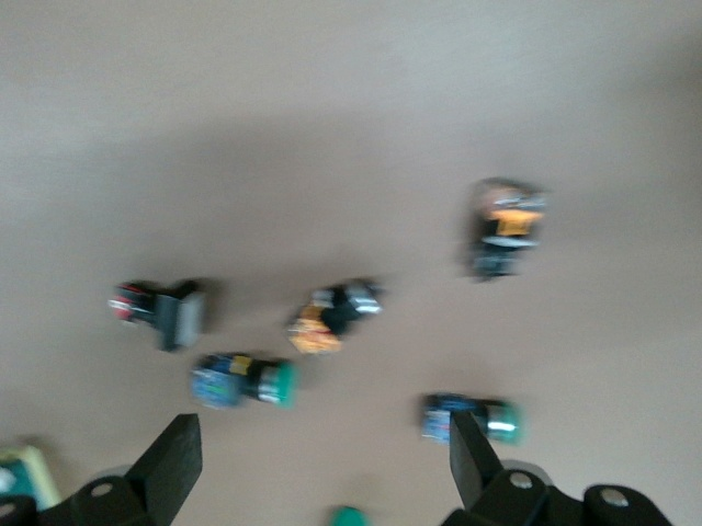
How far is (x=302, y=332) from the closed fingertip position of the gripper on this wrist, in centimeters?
16.8

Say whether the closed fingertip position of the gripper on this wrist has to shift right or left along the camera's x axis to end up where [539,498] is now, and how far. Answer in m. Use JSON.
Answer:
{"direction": "right", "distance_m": 0.054}

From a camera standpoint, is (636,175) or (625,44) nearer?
(625,44)

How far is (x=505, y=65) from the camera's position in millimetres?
288

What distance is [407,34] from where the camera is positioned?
28.1cm

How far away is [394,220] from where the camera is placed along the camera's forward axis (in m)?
0.325

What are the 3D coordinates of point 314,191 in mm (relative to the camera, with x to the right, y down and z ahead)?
(-29, -55, 317)

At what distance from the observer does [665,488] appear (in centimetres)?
43.1

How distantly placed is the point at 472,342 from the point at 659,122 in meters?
0.216

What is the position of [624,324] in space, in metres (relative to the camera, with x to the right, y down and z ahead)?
(0.233, 0.052, 0.362)

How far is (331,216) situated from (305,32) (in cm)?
12.6

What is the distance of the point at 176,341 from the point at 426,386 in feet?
0.703

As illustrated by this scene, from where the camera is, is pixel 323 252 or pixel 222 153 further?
pixel 323 252

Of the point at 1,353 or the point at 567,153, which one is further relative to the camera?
the point at 1,353

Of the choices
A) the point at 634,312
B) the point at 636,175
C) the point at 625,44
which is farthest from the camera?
the point at 634,312

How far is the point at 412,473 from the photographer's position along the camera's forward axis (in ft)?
1.367

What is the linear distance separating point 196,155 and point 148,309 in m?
0.125

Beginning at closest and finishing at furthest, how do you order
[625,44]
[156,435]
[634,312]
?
[625,44] < [634,312] < [156,435]

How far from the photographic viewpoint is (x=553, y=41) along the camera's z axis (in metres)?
0.284

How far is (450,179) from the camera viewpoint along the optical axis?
1.033ft

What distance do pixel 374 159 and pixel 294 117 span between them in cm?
6.4

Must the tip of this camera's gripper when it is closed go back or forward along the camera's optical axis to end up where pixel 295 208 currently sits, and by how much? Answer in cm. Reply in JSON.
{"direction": "forward", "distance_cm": 15.7}

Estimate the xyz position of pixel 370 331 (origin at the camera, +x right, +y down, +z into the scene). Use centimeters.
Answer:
(1.4, 5.6, 35.9)

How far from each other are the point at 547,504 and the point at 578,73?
29.2cm

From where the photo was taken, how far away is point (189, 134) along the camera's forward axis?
0.301 metres

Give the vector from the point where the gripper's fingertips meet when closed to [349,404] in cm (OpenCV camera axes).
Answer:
(0.7, 6.8, 22.2)

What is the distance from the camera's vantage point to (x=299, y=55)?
0.284 metres
